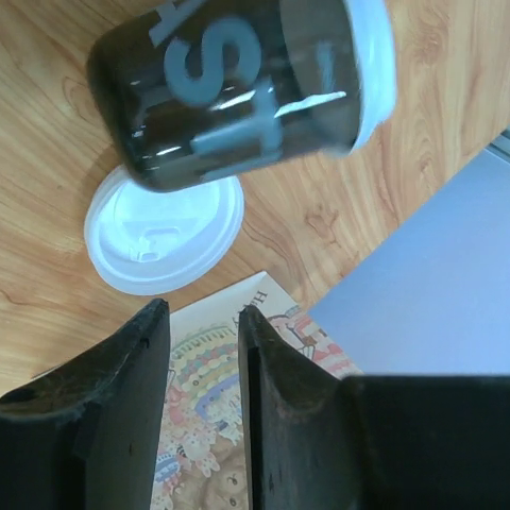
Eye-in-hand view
Quick one: lateral offset from the jaws to the white lid @ 160,236?
A) right by 0.030m
B) left by 0.030m
B
How far ahead, along the approach direction, is the white lid @ 160,236 from the gripper fingers?
A) 0.174m
B) 0.098m
B
